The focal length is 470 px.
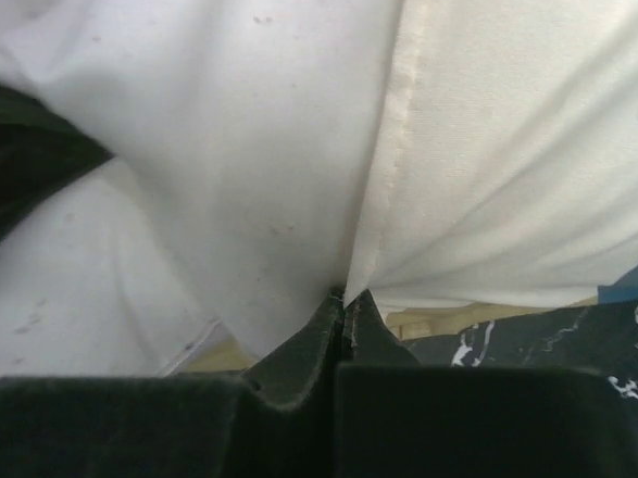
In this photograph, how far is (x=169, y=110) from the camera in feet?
0.41

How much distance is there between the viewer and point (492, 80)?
11.6cm

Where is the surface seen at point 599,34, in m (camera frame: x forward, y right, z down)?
(0.112, 0.071, -0.052)

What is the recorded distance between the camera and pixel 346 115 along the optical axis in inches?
4.82

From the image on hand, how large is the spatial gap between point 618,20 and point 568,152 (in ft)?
0.12

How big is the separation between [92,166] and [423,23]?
0.10 m

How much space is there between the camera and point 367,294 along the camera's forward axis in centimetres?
13.6

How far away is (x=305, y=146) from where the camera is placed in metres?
0.13

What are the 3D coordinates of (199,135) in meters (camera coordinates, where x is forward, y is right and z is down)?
(0.128, -0.031, -0.027)

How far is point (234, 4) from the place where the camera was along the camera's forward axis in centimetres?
11.6

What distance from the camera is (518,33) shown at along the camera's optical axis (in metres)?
0.11

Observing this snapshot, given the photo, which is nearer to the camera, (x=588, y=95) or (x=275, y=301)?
(x=588, y=95)

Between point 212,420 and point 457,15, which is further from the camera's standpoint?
point 457,15

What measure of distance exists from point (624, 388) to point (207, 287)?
0.989ft

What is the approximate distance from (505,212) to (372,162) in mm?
44

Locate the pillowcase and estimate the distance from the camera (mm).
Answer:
[562,140], 124 mm

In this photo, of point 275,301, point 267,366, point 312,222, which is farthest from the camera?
point 275,301

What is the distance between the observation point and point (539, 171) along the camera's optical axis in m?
0.13
